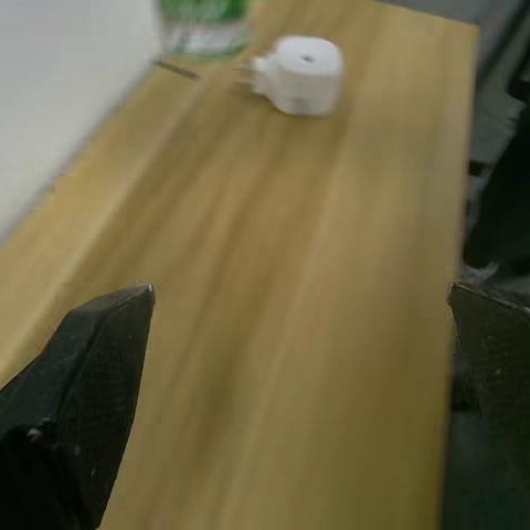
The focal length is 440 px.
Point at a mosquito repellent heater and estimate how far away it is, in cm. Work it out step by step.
Position in the image: (296, 75)
Endpoints: (249, 70), (340, 79)
Size in pixels = √((340 − 249)² + (79 − 70)²) = 91 px
Actual size ≈ 7.7 cm
Depth = focal length × actual size ÷ size in pixels = 440 × 7.7 ÷ 91 = 37.2 cm
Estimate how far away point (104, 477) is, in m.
0.070
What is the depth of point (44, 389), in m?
0.062
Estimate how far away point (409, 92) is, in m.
0.412
